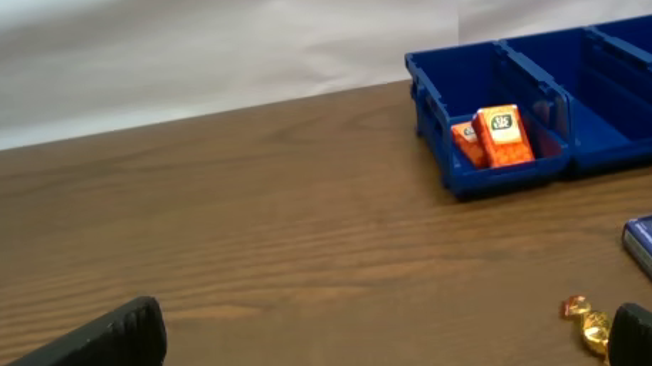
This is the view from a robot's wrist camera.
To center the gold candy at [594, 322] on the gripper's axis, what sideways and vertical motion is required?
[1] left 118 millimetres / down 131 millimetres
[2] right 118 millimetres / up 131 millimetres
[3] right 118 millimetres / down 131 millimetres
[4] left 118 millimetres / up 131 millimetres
[3]
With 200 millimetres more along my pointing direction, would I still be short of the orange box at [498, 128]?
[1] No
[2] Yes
[2]
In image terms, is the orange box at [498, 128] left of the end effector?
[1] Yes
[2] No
[2]
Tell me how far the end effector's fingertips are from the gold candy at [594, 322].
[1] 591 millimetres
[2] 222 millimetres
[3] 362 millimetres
[2]
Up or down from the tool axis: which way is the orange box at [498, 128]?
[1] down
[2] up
[1]
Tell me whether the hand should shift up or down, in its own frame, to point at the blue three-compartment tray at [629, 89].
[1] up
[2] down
[2]
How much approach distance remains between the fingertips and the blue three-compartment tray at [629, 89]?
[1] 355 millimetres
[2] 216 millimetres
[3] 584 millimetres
[1]
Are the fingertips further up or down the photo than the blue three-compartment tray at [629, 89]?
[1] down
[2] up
[1]
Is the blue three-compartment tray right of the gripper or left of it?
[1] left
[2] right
[2]
